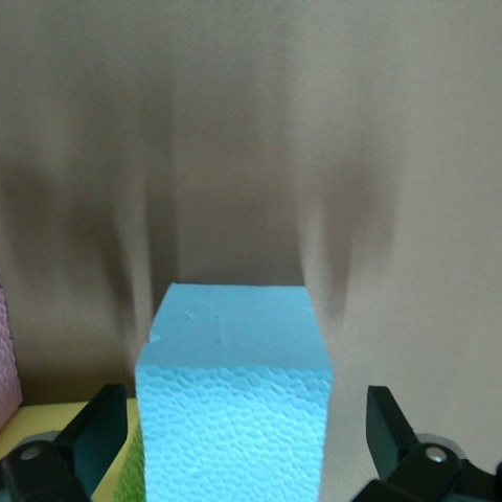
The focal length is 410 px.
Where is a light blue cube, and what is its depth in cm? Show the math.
Position in the image: (235, 402)
Opposite edges: (137, 393), (328, 393)
Span in the image = 328 - 137 = 191 px
True span ≈ 5.7 cm
Distance = focal length * true span / span in the image = 410 * 5.7 / 191 = 12.2 cm
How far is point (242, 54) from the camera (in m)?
0.146
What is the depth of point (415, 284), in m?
0.182
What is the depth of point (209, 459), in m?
0.128
